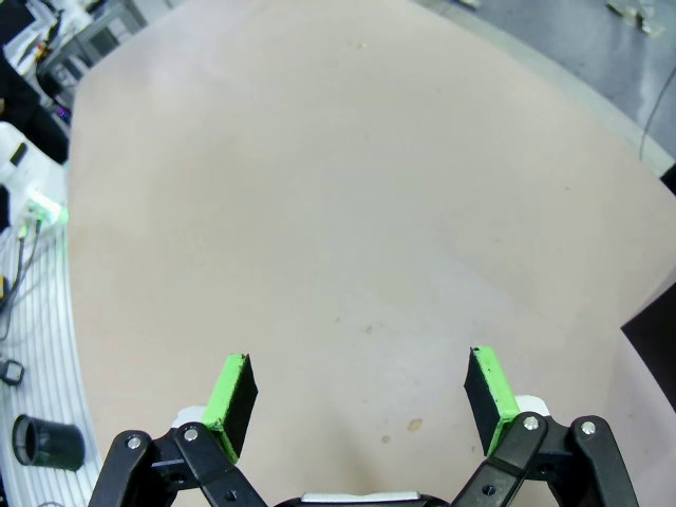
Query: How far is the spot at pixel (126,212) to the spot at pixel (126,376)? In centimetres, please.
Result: Roughly 20.8 cm in a straight line.
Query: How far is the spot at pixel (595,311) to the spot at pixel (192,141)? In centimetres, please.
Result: Roughly 47.0 cm in a straight line.
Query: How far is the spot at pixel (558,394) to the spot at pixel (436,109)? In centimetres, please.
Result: Roughly 29.1 cm in a straight line.
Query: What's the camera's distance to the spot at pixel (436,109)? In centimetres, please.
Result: I'd estimate 36.8 cm.
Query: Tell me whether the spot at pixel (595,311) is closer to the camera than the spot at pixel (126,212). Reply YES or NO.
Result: YES
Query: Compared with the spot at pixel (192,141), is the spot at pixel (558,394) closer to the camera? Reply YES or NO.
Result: YES
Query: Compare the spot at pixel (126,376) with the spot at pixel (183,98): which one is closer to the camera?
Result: The spot at pixel (126,376) is the nearer one.
